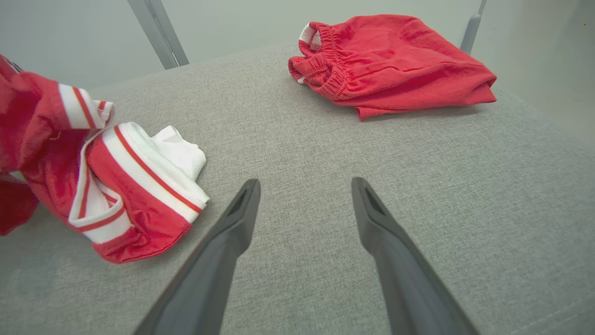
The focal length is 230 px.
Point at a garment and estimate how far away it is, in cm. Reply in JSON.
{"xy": [379, 64], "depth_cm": 21.7}
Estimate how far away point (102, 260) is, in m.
0.162
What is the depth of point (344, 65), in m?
0.253
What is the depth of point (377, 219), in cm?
8.2
